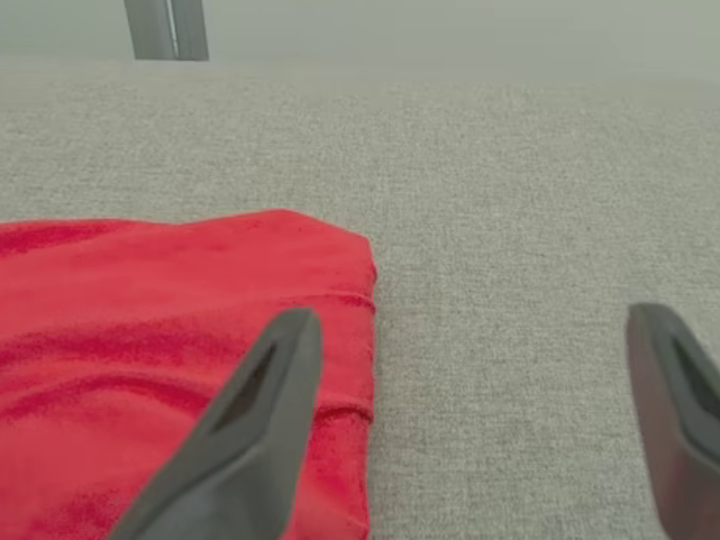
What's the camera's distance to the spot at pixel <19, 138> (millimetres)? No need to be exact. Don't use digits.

three hundred seventy-one millimetres

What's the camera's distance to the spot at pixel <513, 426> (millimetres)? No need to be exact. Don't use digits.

two hundred thirty-five millimetres

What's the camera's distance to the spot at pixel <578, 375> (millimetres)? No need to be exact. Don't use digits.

two hundred fifty-two millimetres

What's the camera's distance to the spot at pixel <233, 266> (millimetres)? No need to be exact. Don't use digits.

two hundred forty-nine millimetres

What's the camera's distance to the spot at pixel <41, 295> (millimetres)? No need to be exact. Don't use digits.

two hundred thirty-five millimetres

